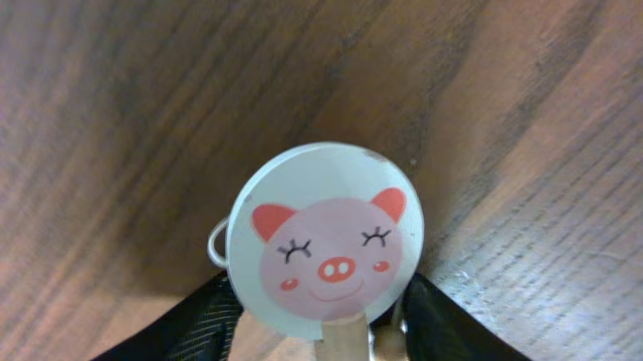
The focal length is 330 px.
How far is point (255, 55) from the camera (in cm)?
8.9
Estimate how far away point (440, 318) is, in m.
0.07
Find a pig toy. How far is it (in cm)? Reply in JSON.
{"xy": [332, 257], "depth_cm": 8.1}
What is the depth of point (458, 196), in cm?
9.1
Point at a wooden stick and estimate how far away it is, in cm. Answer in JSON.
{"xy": [343, 346], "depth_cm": 8.6}
